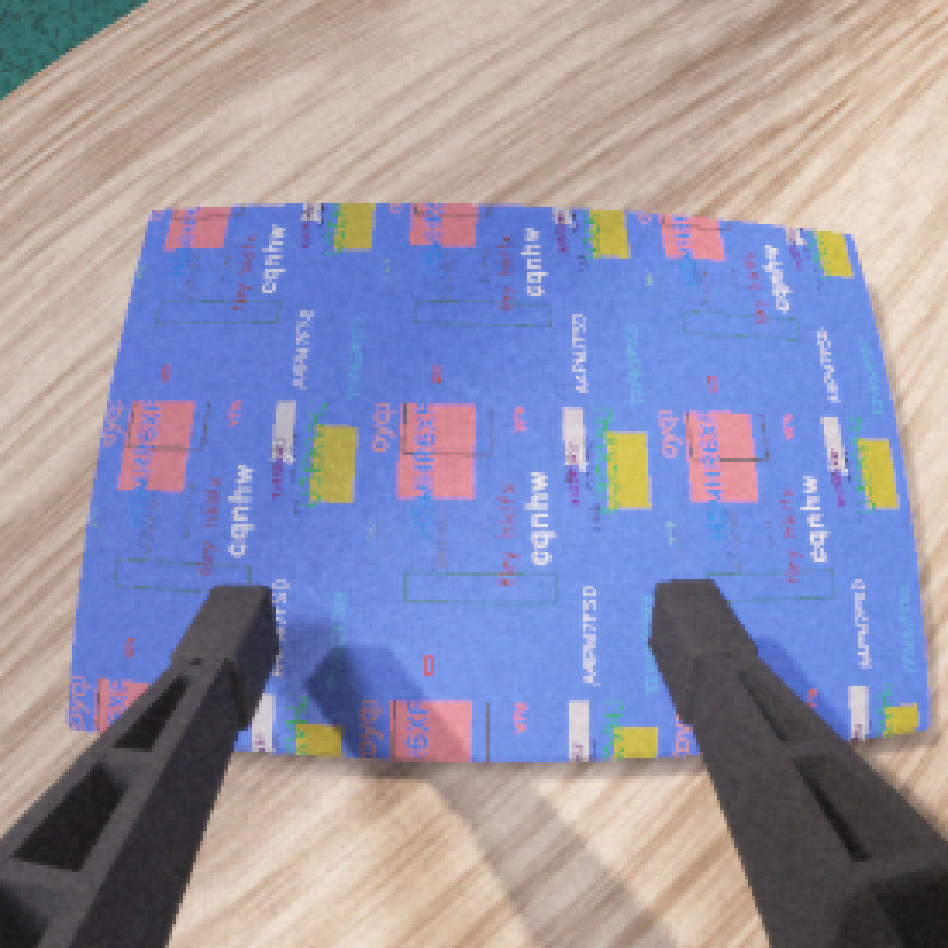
**Is the book beyond where the jaws end up after a 1.8 cm advance along their pointing direction? Format: JSON**
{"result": true}

**Determine the lateral and vertical displacement of the end effector required to align it with the book in the gripper's own frame. Measure in centimetres. Format: JSON Count right and down as positive.**
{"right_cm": 0.7, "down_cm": -1.4}

